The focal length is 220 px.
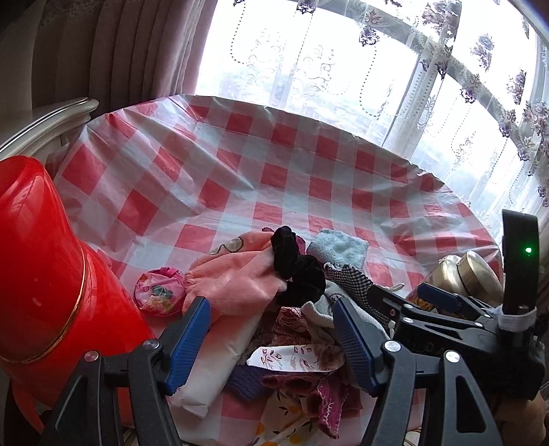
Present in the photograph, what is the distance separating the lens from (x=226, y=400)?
17.5 cm

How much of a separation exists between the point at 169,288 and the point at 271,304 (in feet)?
0.417

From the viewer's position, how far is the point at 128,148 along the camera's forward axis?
27.7 centimetres

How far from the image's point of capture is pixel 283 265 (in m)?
0.222

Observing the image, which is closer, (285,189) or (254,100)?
(285,189)

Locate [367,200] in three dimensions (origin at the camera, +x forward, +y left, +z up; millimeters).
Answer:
(533, -234, 58)

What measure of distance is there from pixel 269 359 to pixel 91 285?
0.411 ft

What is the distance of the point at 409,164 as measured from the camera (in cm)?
56.1

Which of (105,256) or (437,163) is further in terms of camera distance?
(437,163)

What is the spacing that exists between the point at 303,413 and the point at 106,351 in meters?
0.188

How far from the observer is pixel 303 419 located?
15.9cm

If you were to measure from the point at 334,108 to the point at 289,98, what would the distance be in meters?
0.127

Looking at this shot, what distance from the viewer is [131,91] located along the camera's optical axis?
0.369 metres

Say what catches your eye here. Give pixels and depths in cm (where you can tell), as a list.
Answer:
- small round pink pouch (158,291): 23.1 cm
- tall red thermos (31,280)
- checked table (238,164): 48.7 cm
- pink fleece cloth (235,277): 19.9 cm
- floral cloth (293,353): 15.6 cm
- black scrunchie (297,266): 22.3 cm

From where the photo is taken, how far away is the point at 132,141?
282mm

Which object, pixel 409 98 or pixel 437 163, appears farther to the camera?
pixel 437 163

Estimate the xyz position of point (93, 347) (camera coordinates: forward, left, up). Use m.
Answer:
(0.073, 0.093, -0.061)

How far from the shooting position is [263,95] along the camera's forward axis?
0.550 metres
